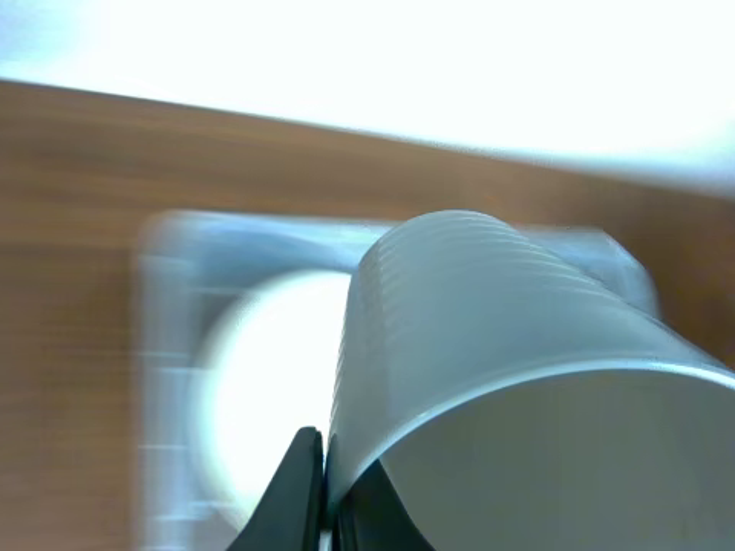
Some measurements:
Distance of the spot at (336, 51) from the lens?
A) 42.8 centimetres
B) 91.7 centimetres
A
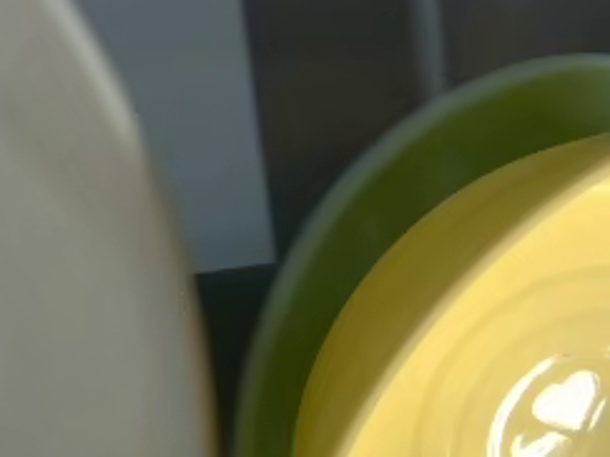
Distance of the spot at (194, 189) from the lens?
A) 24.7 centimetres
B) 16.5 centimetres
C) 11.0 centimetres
B
